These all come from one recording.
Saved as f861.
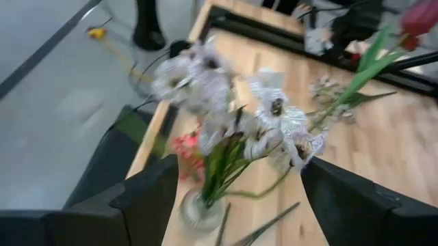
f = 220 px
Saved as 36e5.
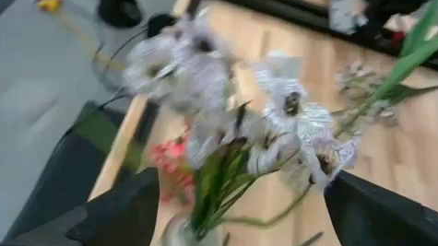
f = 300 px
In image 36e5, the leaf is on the right.
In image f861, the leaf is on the right.
